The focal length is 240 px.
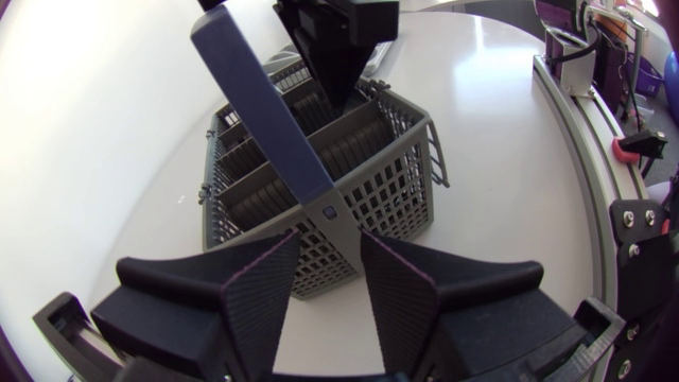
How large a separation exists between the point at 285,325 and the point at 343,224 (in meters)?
0.14

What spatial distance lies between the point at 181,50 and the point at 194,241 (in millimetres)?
669

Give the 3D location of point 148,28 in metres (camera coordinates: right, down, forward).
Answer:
(-0.574, -0.458, 0.491)

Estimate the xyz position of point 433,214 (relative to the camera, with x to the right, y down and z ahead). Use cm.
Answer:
(8.8, 3.6, 18.9)

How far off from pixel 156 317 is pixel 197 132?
719mm

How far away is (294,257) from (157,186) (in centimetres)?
60.9

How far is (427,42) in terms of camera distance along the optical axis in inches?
17.90

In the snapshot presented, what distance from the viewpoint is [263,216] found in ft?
0.58

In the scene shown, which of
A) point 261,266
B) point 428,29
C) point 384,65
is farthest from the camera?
point 428,29

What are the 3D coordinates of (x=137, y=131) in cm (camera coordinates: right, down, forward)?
(-55.8, -12.2, 52.8)

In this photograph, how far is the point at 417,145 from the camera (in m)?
0.13

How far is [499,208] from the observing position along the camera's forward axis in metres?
0.18

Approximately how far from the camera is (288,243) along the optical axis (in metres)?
0.09

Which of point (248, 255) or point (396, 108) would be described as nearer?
point (248, 255)

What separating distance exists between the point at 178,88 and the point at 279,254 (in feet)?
2.60

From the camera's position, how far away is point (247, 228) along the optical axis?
0.582 feet

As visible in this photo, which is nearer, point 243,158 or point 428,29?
point 243,158

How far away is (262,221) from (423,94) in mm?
292

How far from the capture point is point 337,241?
136 mm

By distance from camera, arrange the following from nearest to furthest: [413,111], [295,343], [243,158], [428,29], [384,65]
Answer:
1. [413,111]
2. [295,343]
3. [243,158]
4. [384,65]
5. [428,29]

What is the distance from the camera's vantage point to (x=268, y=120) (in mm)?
87

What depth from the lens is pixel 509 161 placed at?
203 millimetres
